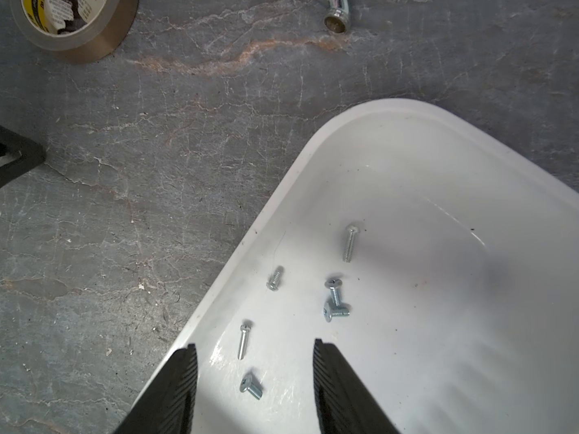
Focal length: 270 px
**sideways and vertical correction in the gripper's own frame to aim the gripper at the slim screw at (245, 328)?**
0.008 meters left / 0.067 meters down.

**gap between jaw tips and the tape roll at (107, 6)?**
Around 0.253 meters.

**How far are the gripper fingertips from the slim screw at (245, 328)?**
Around 0.102 meters.

